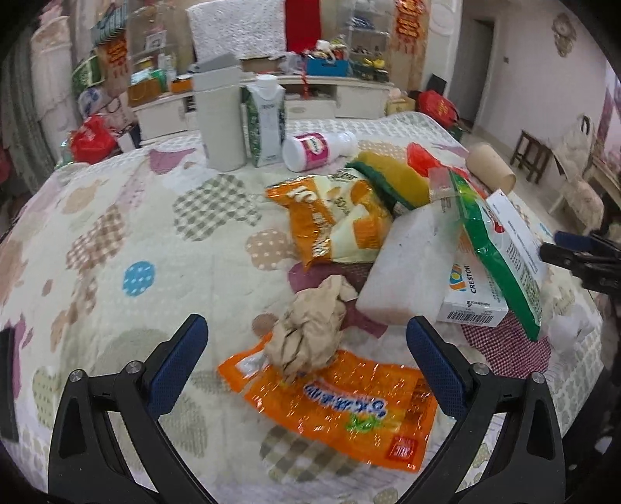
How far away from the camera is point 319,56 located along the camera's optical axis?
4.177 feet

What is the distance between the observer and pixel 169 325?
167mm

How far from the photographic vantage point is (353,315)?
183 mm

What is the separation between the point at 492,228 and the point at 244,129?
1.057 ft

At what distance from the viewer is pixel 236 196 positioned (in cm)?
28.2

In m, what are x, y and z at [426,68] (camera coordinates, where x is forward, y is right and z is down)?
(1.586, 1.169, -1.809)

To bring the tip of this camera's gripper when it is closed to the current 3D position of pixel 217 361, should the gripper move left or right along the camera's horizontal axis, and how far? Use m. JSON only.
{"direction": "left", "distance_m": 0.064}

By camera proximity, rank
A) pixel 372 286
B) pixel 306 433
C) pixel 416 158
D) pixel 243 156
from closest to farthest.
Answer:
pixel 306 433 < pixel 372 286 < pixel 416 158 < pixel 243 156

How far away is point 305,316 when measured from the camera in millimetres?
129

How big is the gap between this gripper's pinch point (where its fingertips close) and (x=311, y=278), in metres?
0.078

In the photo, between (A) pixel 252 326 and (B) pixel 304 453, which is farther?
(A) pixel 252 326

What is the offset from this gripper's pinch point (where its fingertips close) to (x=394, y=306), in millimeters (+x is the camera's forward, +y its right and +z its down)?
(8, 55, -2)

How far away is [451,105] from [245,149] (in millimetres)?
2067

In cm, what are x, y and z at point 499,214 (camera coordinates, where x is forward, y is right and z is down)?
(20.0, 21.5, -4.4)

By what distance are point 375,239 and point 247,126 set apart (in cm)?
24.1

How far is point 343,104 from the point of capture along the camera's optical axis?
1.540 metres

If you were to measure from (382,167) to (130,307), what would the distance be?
0.867 ft

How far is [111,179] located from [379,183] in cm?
47.2

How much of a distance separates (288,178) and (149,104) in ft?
5.714

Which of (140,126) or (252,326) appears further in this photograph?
(140,126)

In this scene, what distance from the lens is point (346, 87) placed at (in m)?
1.441

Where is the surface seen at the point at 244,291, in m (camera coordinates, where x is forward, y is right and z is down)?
(0.194, -0.052, 0.031)

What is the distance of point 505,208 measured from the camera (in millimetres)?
201

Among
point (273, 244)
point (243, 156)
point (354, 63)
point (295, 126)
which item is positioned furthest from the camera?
point (354, 63)

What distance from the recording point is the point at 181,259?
0.702 ft

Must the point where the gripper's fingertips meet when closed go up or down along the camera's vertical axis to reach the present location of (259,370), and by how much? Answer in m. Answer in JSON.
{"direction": "down", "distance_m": 0.038}

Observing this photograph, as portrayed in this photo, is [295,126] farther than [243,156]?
Yes
